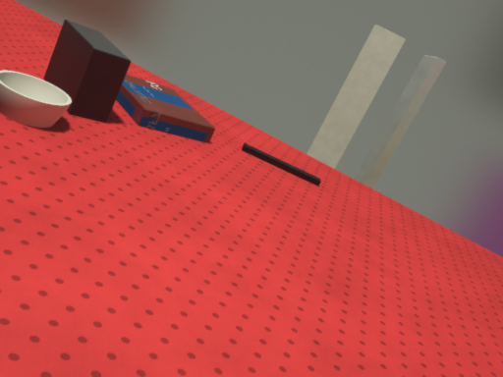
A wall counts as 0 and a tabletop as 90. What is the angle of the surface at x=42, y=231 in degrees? 90
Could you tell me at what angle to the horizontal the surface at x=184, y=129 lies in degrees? 90
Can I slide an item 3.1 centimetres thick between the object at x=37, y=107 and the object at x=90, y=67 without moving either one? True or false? False.
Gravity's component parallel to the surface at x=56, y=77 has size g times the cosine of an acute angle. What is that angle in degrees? 0
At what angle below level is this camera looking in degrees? 17
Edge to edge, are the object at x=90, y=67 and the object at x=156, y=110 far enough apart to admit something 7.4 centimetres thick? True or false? False.
